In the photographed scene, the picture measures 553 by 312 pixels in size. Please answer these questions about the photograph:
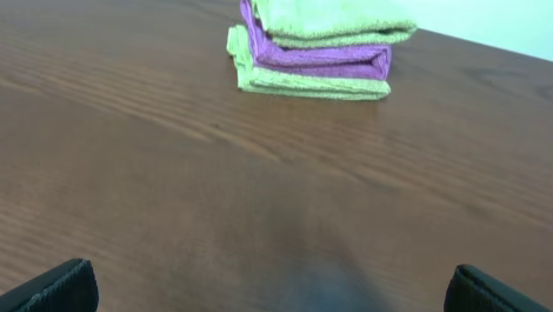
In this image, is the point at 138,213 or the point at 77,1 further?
the point at 77,1

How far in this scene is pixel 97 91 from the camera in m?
0.350

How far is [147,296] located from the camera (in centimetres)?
22.7

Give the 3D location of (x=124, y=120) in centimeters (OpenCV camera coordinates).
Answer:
(-13.3, -3.1, 32.8)

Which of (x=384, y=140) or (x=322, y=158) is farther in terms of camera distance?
(x=384, y=140)

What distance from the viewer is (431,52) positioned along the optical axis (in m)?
0.519

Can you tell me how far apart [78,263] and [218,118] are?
0.268 meters

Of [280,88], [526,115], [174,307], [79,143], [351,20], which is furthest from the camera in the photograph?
[526,115]

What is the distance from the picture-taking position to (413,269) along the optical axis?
10.66 inches

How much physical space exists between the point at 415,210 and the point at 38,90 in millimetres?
346

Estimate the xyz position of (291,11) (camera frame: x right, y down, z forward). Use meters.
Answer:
(0.013, -0.128, 0.334)

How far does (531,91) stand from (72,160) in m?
0.524

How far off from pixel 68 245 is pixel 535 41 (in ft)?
2.129

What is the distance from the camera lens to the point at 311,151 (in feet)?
1.113

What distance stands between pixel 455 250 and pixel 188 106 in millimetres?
255

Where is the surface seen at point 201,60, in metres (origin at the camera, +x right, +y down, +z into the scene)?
(-0.082, -0.104, 0.413)

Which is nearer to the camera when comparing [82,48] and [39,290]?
[39,290]

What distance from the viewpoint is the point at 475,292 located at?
3.31 inches

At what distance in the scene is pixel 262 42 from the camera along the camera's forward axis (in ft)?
1.132

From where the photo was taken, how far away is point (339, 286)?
252 millimetres

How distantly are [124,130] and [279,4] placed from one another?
0.174 m

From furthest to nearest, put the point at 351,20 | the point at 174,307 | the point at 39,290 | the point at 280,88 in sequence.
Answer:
1. the point at 280,88
2. the point at 351,20
3. the point at 174,307
4. the point at 39,290

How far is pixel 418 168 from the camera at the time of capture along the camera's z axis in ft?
1.134
